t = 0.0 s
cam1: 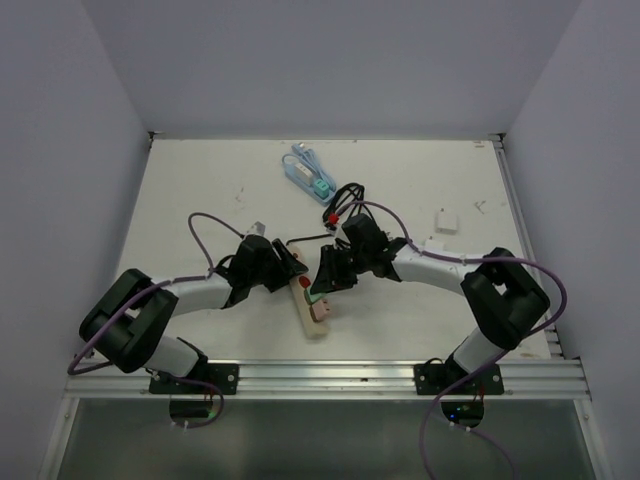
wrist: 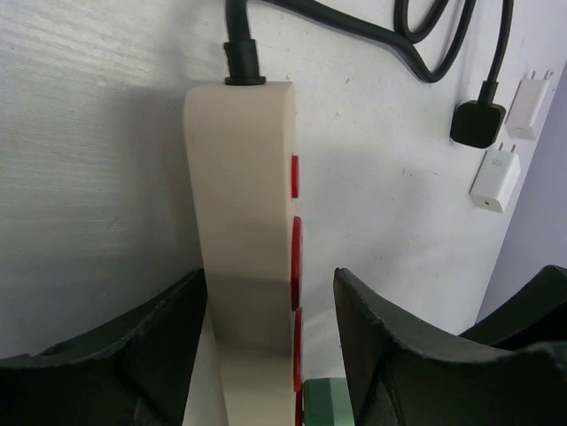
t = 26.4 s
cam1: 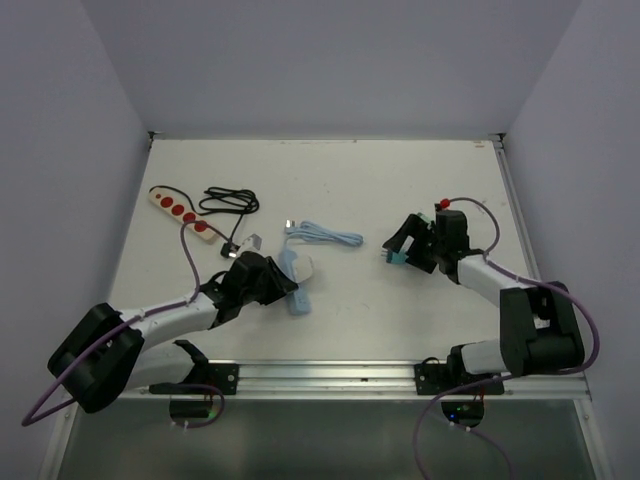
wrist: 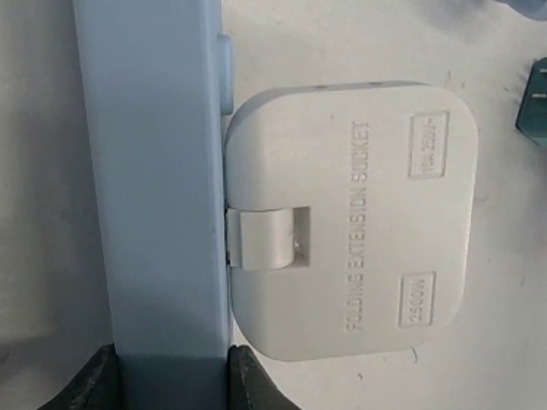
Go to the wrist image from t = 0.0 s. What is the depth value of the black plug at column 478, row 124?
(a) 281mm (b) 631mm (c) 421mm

a

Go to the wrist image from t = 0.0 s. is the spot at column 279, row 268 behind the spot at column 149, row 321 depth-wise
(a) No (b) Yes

b

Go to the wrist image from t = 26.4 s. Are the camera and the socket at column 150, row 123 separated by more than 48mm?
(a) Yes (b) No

a

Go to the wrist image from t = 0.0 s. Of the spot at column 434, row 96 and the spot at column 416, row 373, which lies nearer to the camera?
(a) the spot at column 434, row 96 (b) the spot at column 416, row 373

b

